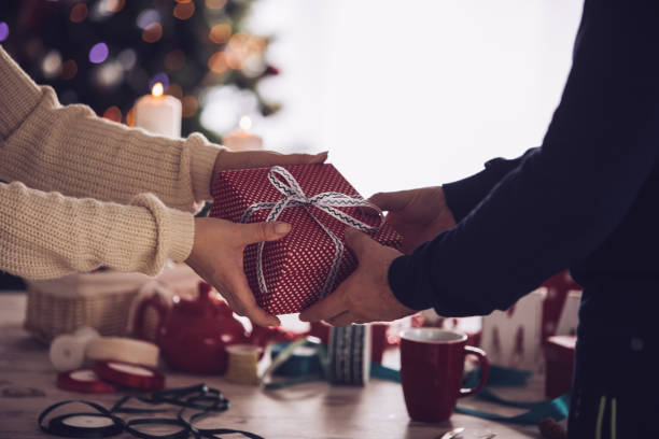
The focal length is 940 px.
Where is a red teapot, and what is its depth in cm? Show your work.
Pixel: (197, 331)
Endpoints: (135, 321), (266, 342)
Size in pixels = sqrt((266 - 135)^2 + (342 - 321)^2) = 133 px
Real size: about 17.7 cm
Depth = focal length * real size / size in pixels = 940 * 17.7 / 133 = 125.1 cm
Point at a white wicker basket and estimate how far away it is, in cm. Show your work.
Pixel: (94, 299)
Endpoints: (25, 319), (199, 278)
Size in pixels = sqrt((199 - 25)^2 + (319 - 278)^2) = 179 px
Real size: about 25.4 cm
Depth = focal length * real size / size in pixels = 940 * 25.4 / 179 = 133.4 cm
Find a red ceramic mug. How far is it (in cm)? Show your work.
Pixel: (435, 371)
Endpoints: (429, 421), (440, 329)
Size in pixels = sqrt((440 - 429)^2 + (421 - 329)^2) = 93 px
Real size: about 10.7 cm
Depth = focal length * real size / size in pixels = 940 * 10.7 / 93 = 108.2 cm
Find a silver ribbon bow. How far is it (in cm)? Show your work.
Pixel: (307, 204)
Endpoints: (246, 210), (381, 225)
Size in pixels = sqrt((381 - 246)^2 + (225 - 210)^2) = 136 px
Real size: about 15.4 cm
Depth = focal length * real size / size in pixels = 940 * 15.4 / 136 = 106.4 cm
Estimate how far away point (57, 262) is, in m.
1.02
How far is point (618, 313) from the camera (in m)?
0.86
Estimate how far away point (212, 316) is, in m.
1.27
